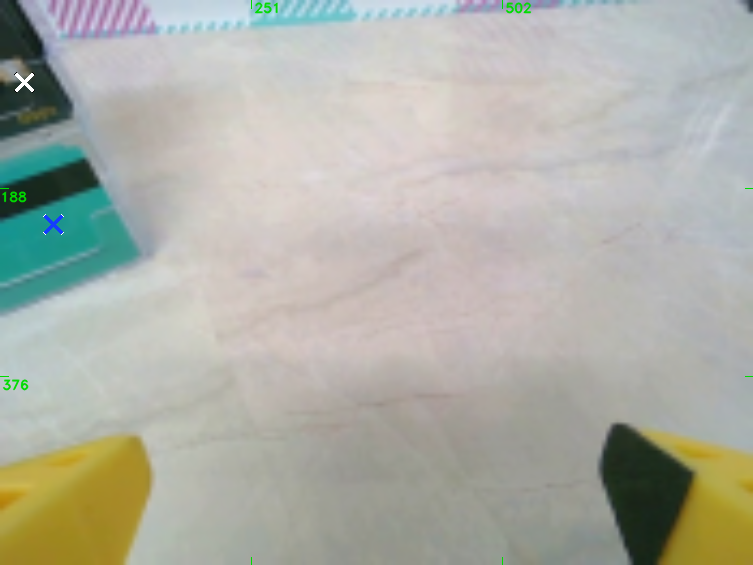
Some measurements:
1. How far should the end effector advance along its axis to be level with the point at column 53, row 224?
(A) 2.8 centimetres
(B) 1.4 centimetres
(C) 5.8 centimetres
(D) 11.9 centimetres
D
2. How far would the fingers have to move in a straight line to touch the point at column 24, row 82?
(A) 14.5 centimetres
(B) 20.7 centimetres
B
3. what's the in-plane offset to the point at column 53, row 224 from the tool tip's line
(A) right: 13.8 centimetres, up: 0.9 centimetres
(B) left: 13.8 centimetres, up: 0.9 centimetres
B
